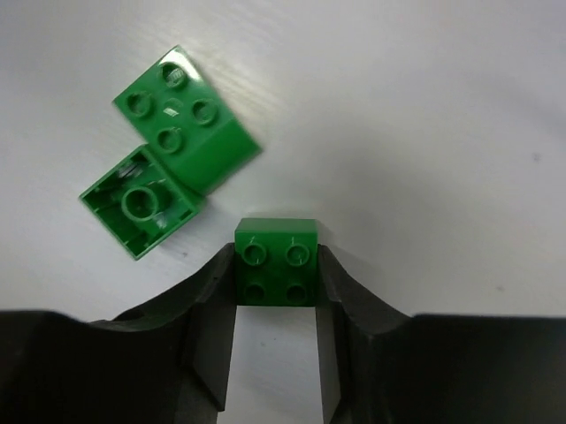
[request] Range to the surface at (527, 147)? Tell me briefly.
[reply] 5.9 inches, roughly.
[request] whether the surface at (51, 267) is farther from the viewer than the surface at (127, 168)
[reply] Yes.
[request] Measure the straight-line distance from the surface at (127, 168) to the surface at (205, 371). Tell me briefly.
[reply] Roughly 3.1 inches in a straight line.
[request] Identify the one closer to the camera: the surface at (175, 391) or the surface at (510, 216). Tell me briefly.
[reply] Closer: the surface at (175, 391)
